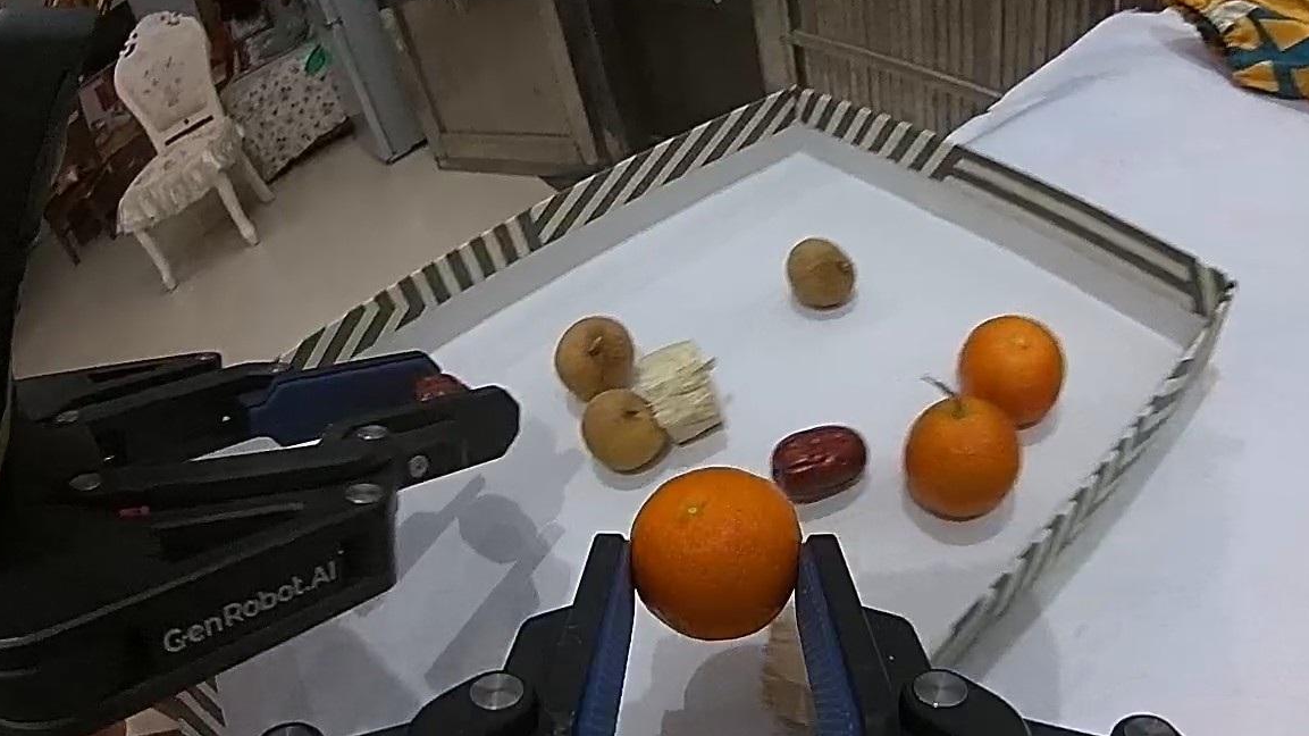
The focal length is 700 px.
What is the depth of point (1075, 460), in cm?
18.8
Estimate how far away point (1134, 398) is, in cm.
19.9
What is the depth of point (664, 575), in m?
0.115
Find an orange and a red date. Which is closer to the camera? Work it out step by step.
Orange: at (718, 535), depth: about 11.4 cm
Red date: at (819, 463), depth: about 18.6 cm
Comparison: 11.4 < 18.6
Answer: orange
